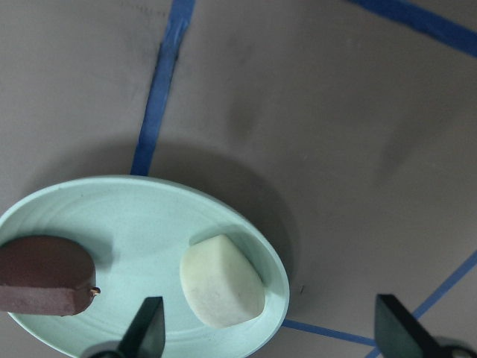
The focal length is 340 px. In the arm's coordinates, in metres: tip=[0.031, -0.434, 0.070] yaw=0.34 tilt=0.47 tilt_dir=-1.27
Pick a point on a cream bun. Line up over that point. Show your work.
Cream bun: pixel (222, 281)
Spot straight below the gripper: (262, 235)
Error right in the image ≈ -0.024 m
Error up in the image ≈ -0.032 m
Image right, in the arm's axes = (cos(yaw), sin(yaw)) = (cos(0.34), sin(0.34)) = (0.943, 0.333)
Image up, in the arm's axes = (-sin(yaw), cos(yaw)) = (-0.333, 0.943)
Move = error right × image right + error up × image up = -0.024 × (0.943, 0.333) + (-0.032) × (-0.333, 0.943) = (-0.012, -0.038) m
Goal = tip + move = (0.031, -0.434) + (-0.012, -0.038) = (0.019, -0.472) m
Length of the move = √((-0.012)² + (-0.038)²) = 0.040 m
Lined up before moving (within 0.02 m)? 0.040 ≥ 0.02, so no
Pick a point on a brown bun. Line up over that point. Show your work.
Brown bun: pixel (45, 276)
Spot straight below the gripper: (262, 235)
Error right in the image ≈ -0.128 m
Error up in the image ≈ -0.021 m
Image right, in the arm's axes = (cos(yaw), sin(yaw)) = (cos(0.34), sin(0.34)) = (0.943, 0.333)
Image up, in the arm's axes = (-sin(yaw), cos(yaw)) = (-0.333, 0.943)
Move = error right × image right + error up × image up = -0.128 × (0.943, 0.333) + (-0.021) × (-0.333, 0.943) = (-0.114, -0.062) m
Goal = tip + move = (0.031, -0.434) + (-0.114, -0.062) = (-0.083, -0.496) m
Length of the move = √((-0.114)² + (-0.062)²) = 0.130 m
Lined up before moving (within 0.02 m)? 0.130 ≥ 0.02, so no
